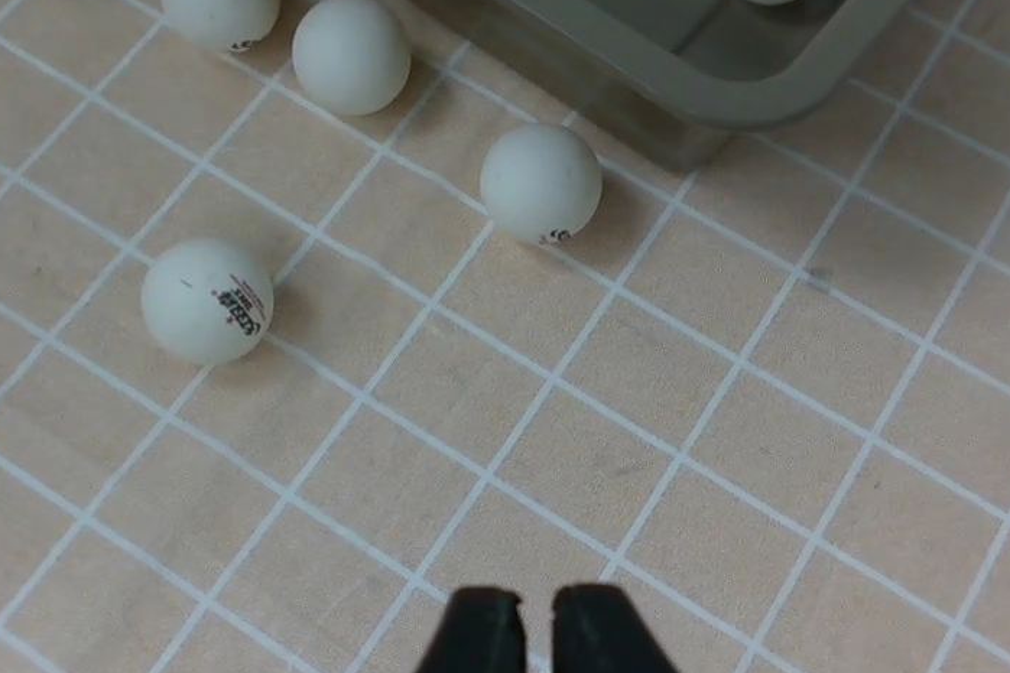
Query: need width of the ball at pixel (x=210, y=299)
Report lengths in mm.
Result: 39 mm.
